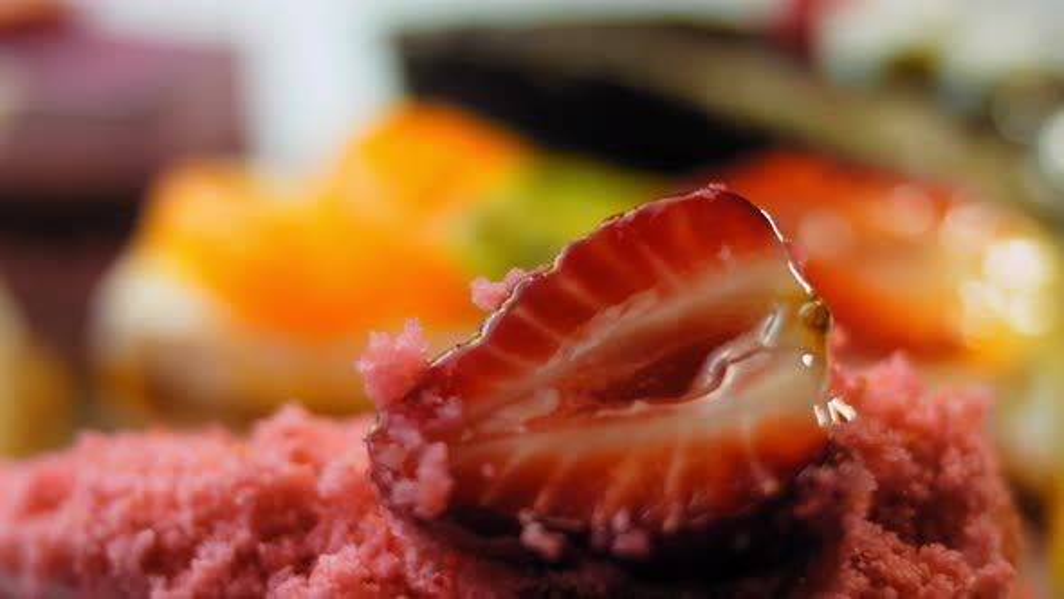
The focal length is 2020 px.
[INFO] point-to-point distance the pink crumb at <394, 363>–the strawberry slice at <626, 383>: 15 millimeters
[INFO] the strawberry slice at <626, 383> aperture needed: 20 millimeters
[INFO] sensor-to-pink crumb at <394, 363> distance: 133 millimeters
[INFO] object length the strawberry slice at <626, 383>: 31 millimeters
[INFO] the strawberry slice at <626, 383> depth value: 133 millimeters
